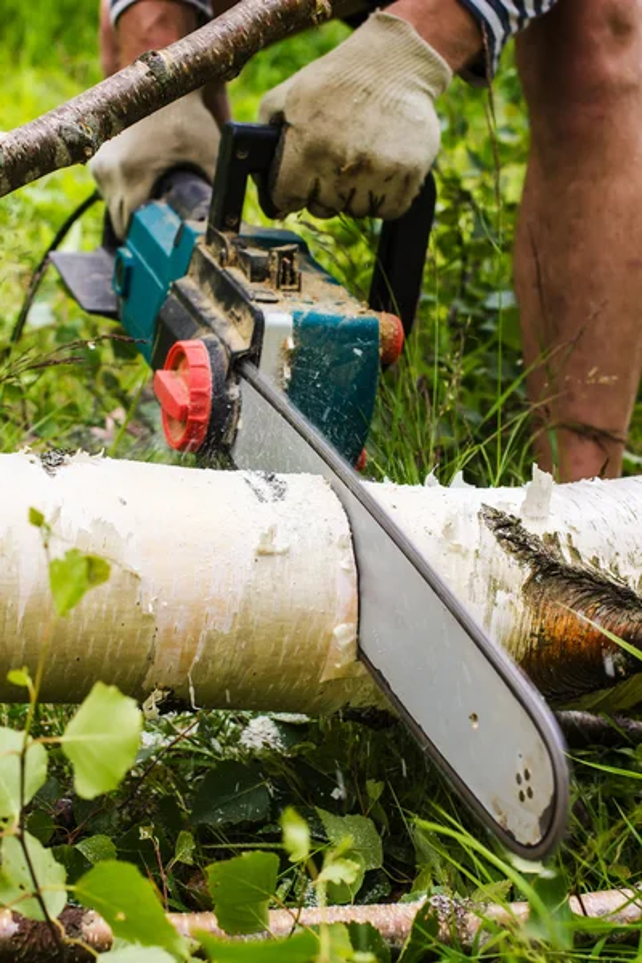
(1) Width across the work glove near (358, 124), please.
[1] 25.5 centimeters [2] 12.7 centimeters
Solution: 2
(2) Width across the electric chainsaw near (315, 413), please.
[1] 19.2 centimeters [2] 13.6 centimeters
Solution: 1
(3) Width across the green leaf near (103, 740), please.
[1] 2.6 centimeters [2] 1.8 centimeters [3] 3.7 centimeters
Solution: 3
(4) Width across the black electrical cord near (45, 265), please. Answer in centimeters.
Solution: 0.7 centimeters
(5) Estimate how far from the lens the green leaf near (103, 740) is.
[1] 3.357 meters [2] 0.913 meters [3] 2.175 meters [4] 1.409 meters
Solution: 2
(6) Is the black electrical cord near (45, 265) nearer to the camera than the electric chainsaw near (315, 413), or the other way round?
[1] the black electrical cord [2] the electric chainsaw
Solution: 2
